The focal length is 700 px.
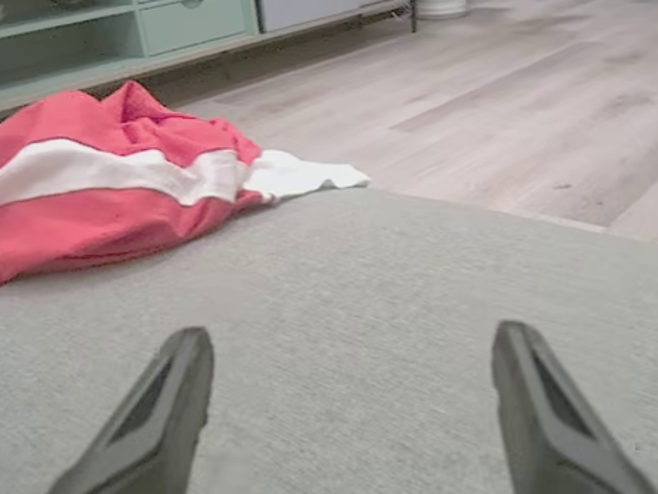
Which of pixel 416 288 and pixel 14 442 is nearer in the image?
pixel 14 442

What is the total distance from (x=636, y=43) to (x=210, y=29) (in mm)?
1525

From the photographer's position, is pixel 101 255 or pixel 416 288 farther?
pixel 101 255

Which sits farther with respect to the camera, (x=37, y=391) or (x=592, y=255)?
(x=592, y=255)

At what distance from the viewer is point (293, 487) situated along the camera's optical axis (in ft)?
0.778

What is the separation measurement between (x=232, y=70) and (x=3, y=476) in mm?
2636

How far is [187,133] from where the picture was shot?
0.536 metres

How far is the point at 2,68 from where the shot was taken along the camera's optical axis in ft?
6.811

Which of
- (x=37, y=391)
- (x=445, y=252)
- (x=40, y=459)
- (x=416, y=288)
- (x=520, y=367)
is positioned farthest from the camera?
(x=445, y=252)

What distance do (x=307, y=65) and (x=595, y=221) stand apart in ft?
5.491

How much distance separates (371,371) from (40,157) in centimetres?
25.1

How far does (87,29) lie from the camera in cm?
222.0

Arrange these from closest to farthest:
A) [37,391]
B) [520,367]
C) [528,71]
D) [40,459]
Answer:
1. [520,367]
2. [40,459]
3. [37,391]
4. [528,71]

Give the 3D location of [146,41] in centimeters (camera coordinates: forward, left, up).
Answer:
(215.6, 55.0, 61.7)

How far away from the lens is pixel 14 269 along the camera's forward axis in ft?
1.343

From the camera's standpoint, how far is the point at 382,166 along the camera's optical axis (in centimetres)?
163.7

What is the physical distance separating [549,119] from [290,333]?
1.672m

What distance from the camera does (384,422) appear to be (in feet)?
0.854

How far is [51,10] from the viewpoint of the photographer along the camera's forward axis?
2104 millimetres

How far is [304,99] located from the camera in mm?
2234

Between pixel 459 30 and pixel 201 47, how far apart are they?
1282mm

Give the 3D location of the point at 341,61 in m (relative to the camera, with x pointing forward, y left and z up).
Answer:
(2.696, -0.049, 0.701)

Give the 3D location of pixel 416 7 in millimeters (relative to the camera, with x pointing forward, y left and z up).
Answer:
(3251, -402, 1090)
